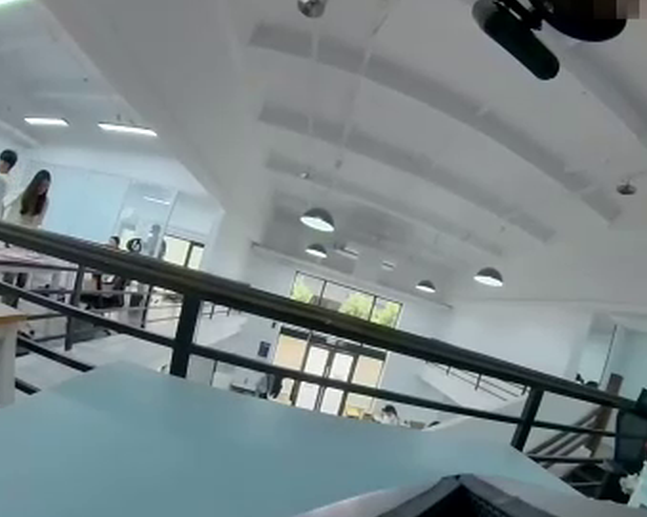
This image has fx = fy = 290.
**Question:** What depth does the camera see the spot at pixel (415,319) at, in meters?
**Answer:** Approximately 6.426 meters

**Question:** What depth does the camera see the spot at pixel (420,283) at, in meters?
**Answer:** Approximately 6.576 meters

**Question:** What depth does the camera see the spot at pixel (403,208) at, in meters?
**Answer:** Approximately 5.719 meters

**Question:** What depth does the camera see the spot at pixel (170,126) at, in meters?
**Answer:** Approximately 3.066 meters

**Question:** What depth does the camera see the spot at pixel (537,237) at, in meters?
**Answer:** Approximately 4.546 meters

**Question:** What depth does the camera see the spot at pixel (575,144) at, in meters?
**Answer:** Approximately 2.720 meters

